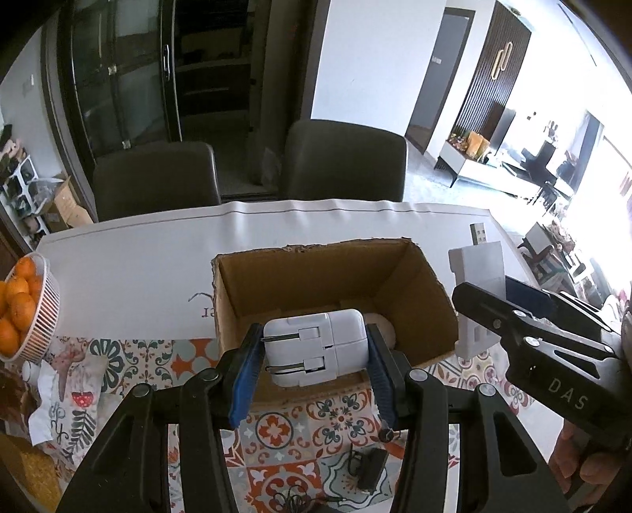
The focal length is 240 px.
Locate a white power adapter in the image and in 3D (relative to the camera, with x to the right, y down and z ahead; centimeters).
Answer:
(314, 347), at (0.1, 3.3, 9.7)

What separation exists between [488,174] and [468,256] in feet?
9.526

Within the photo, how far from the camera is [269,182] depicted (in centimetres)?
162.8

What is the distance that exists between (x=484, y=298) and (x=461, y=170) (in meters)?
2.575

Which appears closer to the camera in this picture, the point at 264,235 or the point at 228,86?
the point at 264,235

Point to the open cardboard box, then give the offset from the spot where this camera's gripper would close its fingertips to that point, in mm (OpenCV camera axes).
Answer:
(308, 276), offset (-5, -25, 161)

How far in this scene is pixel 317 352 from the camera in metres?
0.097

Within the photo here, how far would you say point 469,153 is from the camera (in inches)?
76.45

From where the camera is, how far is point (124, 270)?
0.368 metres

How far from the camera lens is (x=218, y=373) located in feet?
0.255

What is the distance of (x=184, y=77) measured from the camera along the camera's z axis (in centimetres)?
191.5

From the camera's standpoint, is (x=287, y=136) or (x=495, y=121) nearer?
(x=287, y=136)

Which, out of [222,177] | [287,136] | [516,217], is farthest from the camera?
[516,217]

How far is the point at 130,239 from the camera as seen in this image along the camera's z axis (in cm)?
41.1

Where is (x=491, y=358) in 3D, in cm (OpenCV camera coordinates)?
(35.3, 17.8, 36.2)

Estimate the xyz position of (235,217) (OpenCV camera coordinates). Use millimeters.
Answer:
(-160, -104, 475)

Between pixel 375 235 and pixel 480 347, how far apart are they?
39.3 cm

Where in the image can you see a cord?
(371, 470)

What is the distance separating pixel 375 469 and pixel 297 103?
144.6cm

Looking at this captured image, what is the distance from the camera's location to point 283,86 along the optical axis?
1.098 m
